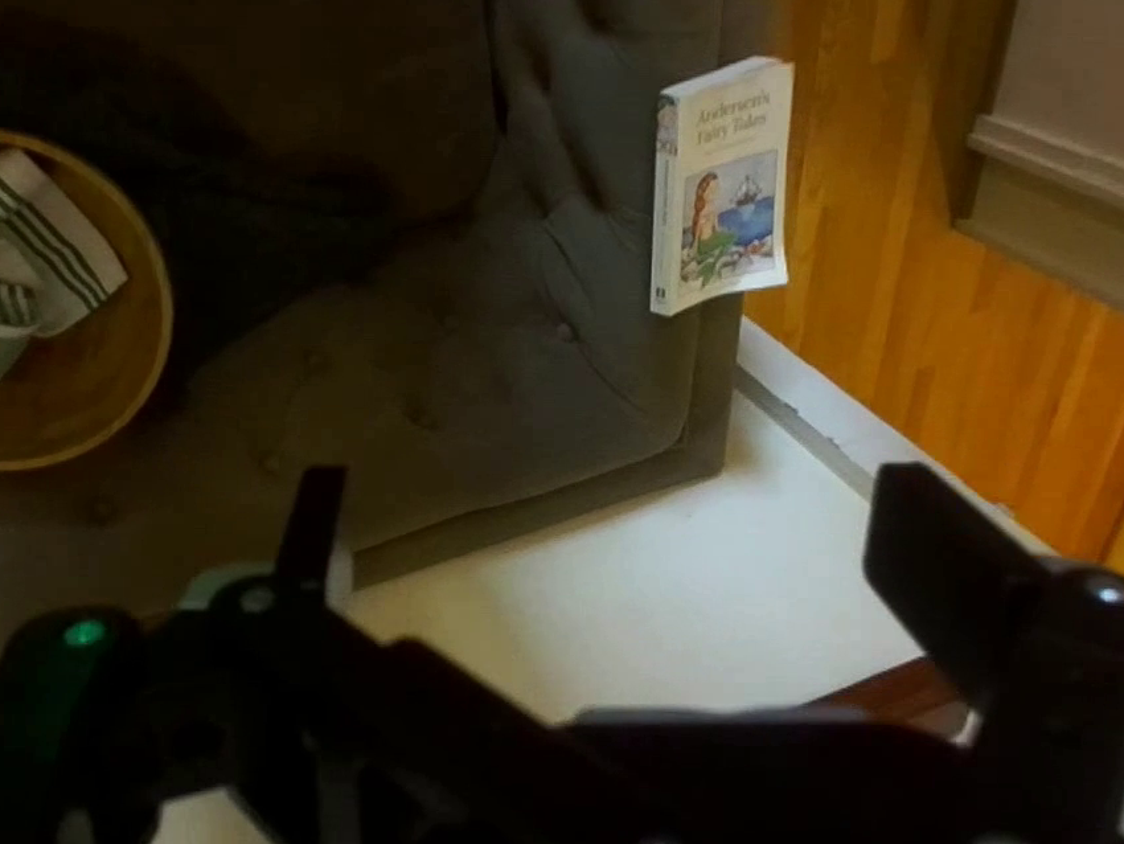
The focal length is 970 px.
[request] How long is it, the book @ 725,183, in centimetres?
[reply] Approx. 21 centimeters.
